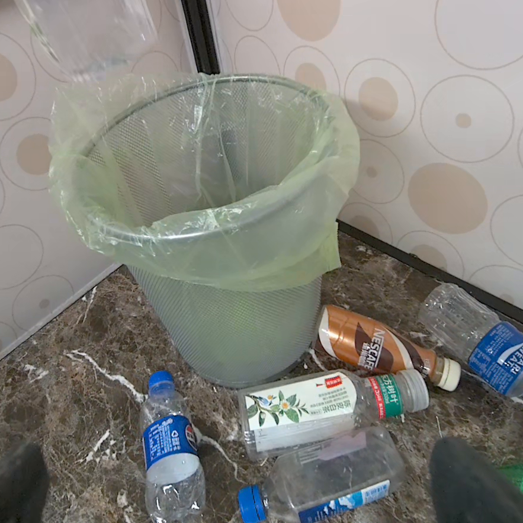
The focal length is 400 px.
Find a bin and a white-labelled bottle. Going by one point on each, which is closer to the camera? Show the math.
Bin: pixel (223, 238), depth ≈ 29.9 cm
White-labelled bottle: pixel (310, 404), depth ≈ 42.2 cm
Compare the depths: 29.9 < 42.2
Closer: bin
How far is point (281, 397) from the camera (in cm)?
43.0
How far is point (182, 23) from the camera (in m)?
0.68
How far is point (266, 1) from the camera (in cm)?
57.7
